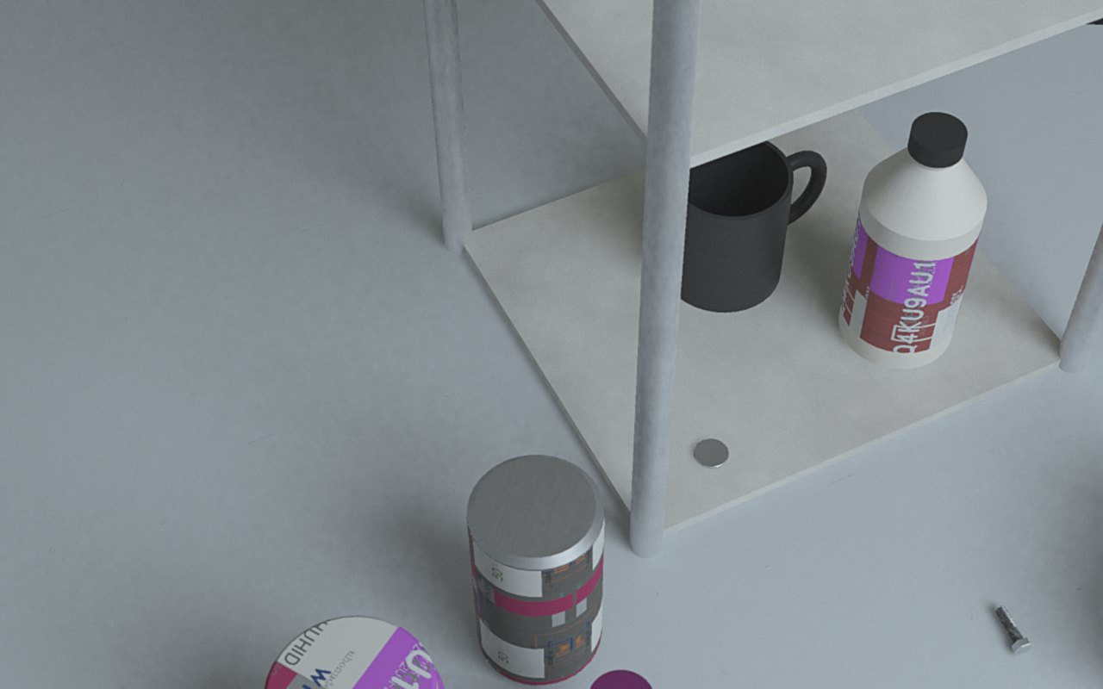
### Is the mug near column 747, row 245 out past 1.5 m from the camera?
no

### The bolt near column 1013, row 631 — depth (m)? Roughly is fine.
0.89 m

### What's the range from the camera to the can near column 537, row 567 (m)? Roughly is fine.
0.79 m

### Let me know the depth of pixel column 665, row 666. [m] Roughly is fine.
0.89 m

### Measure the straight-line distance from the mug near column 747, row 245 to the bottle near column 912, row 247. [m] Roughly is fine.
0.10 m

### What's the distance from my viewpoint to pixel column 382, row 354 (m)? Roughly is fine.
1.03 m

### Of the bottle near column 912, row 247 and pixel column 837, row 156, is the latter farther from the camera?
yes

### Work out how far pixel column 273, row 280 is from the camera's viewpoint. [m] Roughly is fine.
1.06 m

